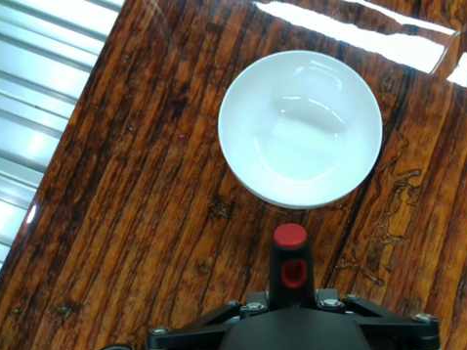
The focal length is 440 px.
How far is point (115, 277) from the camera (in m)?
0.443
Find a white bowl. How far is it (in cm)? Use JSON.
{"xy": [300, 120], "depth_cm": 48.0}
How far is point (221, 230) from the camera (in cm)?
46.1
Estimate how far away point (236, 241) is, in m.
0.459
